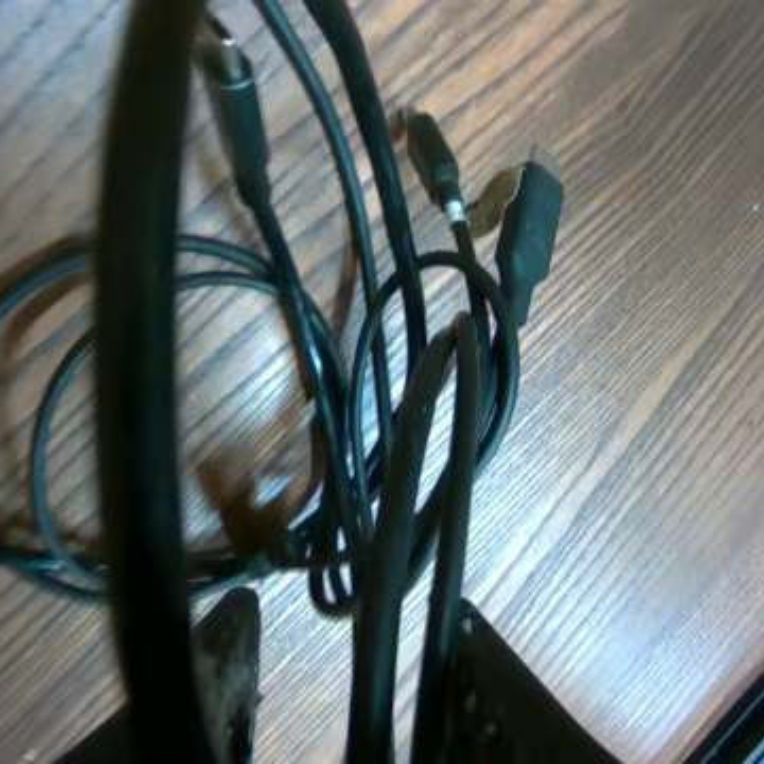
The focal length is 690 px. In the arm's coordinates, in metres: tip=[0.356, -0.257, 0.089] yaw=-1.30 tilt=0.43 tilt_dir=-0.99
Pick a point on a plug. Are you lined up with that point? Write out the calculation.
Plug: pixel (533, 211)
Going straight down, the gripper lands at: (206, 401)
Gap right in the picture ≈ 0.085 m
Gap up in the picture ≈ 0.047 m
Picture right, in the arm's axes = (cos(yaw), sin(yaw)) = (cos(-1.30), sin(-1.30)) = (0.267, -0.964)
Picture up, in the arm's axes = (-sin(yaw), cos(yaw)) = (0.964, 0.267)
Move = gap right · picture right + gap up · picture up = 0.085 · (0.267, -0.964) + 0.047 · (0.964, 0.267) = (0.068, -0.069) m
Target = tip + move = (0.356, -0.257) + (0.068, -0.069) = (0.424, -0.326) m
Distance to move = √(0.068² + (-0.069)²) = 0.097 m
Lined up (within 0.02 m)? 0.097 ≥ 0.02, so no
